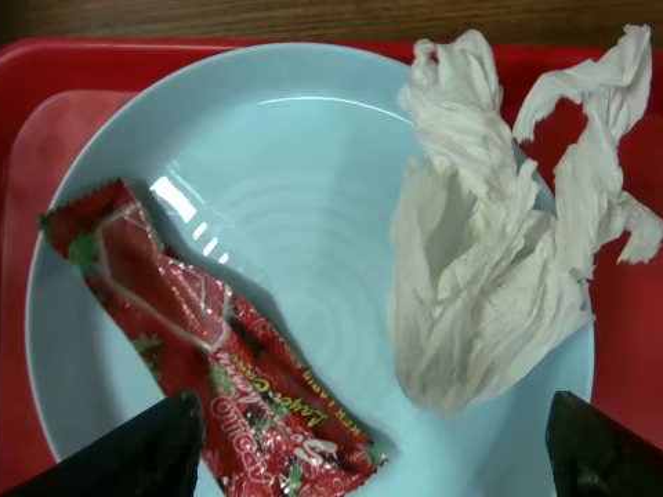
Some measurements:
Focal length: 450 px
Is the gripper currently to the right of the red wrapper located at (287,447), so that it must move left? (yes/no)
Yes
How far above or below the gripper's pointing line is the red wrapper located at (287,447) in the wrist camera image in mm?
Down 51 millimeters
What's the depth of the red wrapper located at (287,447) in this frame in mm?
148 millimeters
